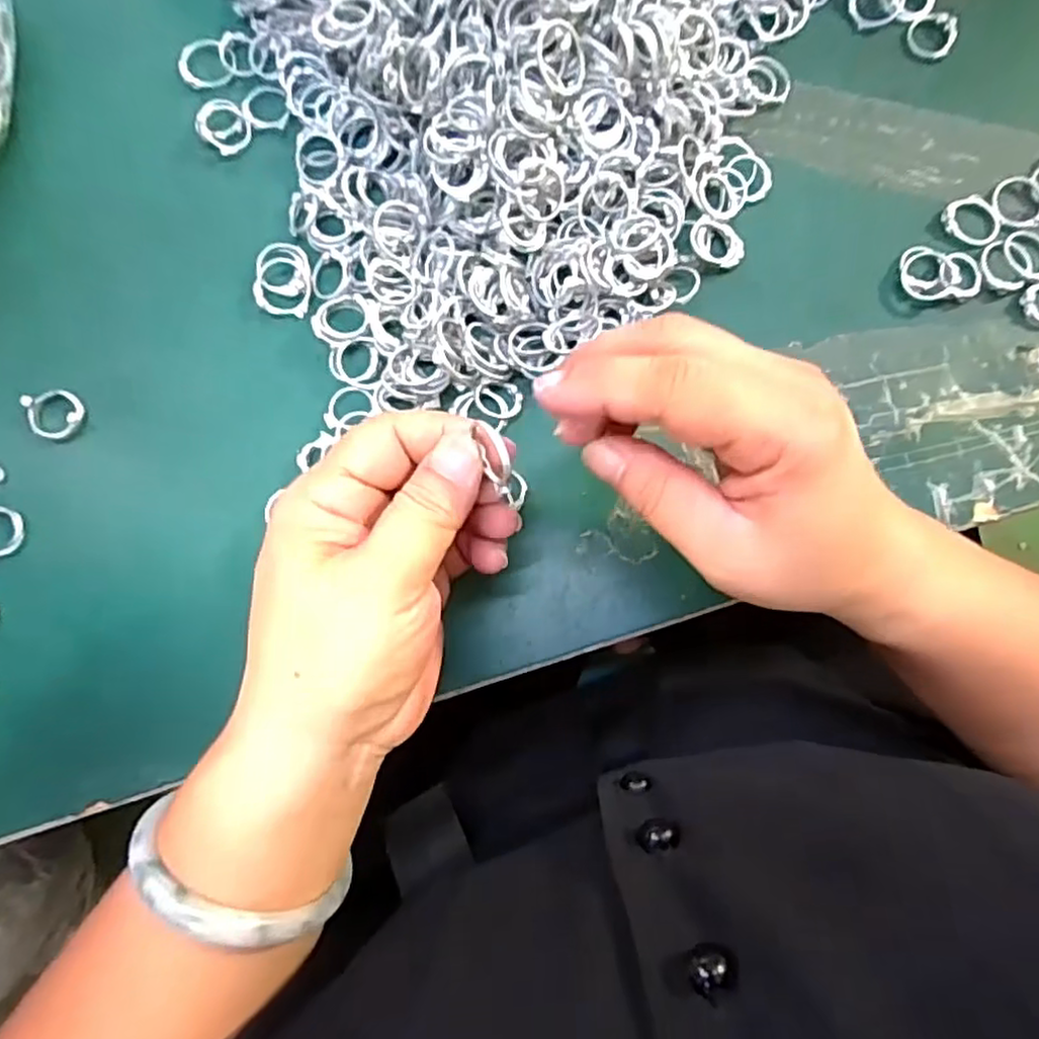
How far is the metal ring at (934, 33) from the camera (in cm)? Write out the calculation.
Opposite edges: (905, 36), (958, 36)
Real size ≈ 2.4 cm
Size in pixels = 958 − 905 = 53 px
Focal length ≈ 690 px
Depth = focal length × real size ÷ size in pixels = 690 × 2.4 ÷ 53 = 31.2 cm
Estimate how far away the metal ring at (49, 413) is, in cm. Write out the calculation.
Opposite edges: (22, 413), (87, 413)
Real size ≈ 2.7 cm
Size in pixels = 87 − 22 = 65 px
Depth = focal length × real size ÷ size in pixels = 690 × 2.7 ÷ 65 = 28.7 cm
